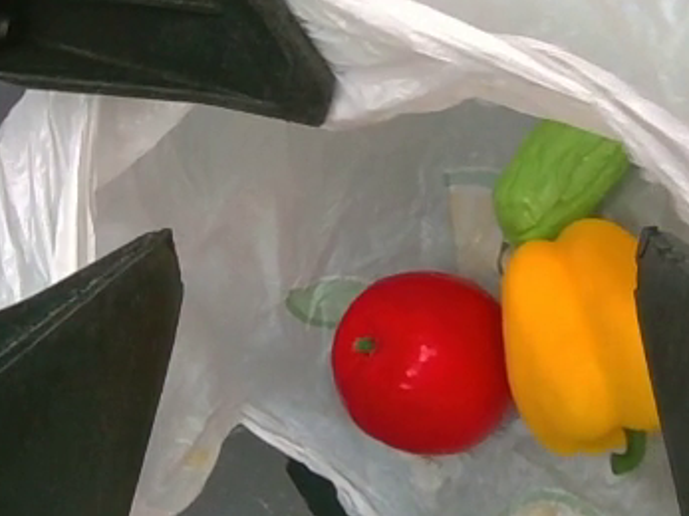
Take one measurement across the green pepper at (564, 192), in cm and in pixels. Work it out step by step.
Actual size ≈ 4.0 cm
Opposite edges: (516, 152), (590, 215)
Size in pixels = √((590 - 516)² + (215 - 152)²) = 97 px
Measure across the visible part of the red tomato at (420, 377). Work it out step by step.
Actual size ≈ 7.5 cm
Opposite edges: (408, 272), (429, 455)
Size in pixels = √((429 - 408)² + (455 - 272)²) = 184 px
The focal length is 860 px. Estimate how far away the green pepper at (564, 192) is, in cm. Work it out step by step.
Depth = focal length × actual size / size in pixels = 860 × 4.0 / 97 = 35.5 cm
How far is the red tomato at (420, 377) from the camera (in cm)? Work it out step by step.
Depth = focal length × actual size / size in pixels = 860 × 7.5 / 184 = 35.1 cm
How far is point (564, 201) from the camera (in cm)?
35.2
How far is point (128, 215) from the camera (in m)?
0.226
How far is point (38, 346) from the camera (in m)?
0.094
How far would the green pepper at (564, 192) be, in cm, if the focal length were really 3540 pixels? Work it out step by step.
Depth = focal length × actual size / size in pixels = 3540 × 4.0 / 97 = 146.0 cm
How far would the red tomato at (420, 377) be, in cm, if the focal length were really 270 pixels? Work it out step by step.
Depth = focal length × actual size / size in pixels = 270 × 7.5 / 184 = 11.0 cm
